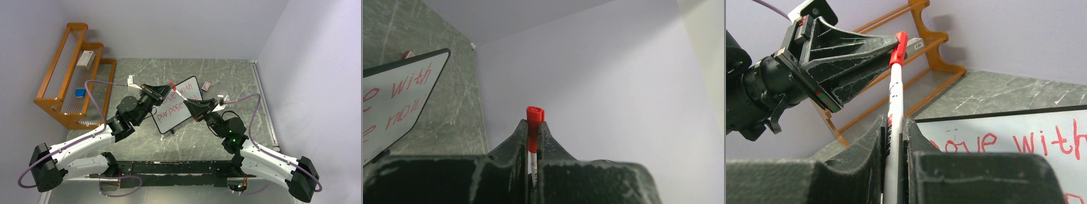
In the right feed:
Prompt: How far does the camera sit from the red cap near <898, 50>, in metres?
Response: 0.190

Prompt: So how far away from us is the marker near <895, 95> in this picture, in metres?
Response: 0.156

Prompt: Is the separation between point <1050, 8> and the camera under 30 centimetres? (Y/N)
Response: N.

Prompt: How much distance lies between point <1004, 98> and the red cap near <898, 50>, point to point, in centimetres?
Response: 53.3

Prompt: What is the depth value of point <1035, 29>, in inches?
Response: 23.3

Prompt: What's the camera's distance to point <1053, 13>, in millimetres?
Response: 536

